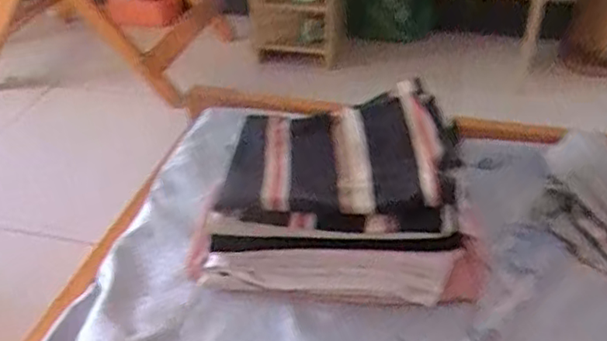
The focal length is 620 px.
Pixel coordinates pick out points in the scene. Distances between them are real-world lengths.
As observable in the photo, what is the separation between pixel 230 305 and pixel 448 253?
0.832 feet

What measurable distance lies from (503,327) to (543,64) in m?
1.34

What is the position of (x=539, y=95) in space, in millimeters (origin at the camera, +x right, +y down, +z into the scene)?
(699, -222, 1834)

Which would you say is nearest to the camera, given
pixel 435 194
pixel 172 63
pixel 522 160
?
pixel 435 194

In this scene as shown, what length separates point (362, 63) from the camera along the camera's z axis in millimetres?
2266

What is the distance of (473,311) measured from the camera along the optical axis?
679 millimetres

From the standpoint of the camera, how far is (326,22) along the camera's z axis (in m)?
2.02

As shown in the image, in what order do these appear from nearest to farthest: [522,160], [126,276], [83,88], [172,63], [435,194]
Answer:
[435,194]
[126,276]
[522,160]
[172,63]
[83,88]

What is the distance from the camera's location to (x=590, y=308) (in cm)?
67.9

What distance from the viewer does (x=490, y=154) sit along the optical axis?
0.87m

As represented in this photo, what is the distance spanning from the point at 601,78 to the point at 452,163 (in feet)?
4.52

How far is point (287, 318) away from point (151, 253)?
0.21 m

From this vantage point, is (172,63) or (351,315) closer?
(351,315)

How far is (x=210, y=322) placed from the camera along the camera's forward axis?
700 millimetres

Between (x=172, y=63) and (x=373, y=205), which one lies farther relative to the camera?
(x=172, y=63)

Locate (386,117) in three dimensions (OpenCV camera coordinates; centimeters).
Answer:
(9.9, -6.3, 73.6)

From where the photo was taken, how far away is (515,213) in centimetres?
81.0

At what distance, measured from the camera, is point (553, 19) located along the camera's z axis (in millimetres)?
1749

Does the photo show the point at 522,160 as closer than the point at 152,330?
No

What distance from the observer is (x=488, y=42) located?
223.9 centimetres

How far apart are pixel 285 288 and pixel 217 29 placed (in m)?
1.61

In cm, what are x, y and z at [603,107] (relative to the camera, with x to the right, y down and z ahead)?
(90.3, -19.0, 186.5)

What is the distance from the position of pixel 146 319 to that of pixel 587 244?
21.07 inches
